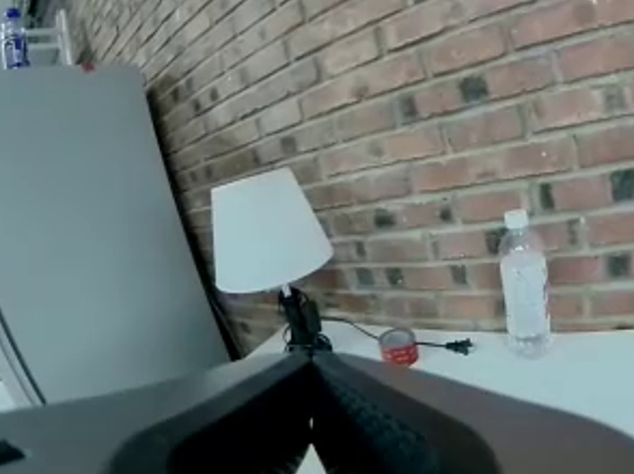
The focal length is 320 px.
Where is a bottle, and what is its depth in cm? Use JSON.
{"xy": [520, 251], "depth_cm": 38.6}
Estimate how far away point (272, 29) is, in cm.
59.9
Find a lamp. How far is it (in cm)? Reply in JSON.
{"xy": [270, 240], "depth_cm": 49.2}
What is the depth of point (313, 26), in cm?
54.7
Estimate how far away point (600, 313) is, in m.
0.386
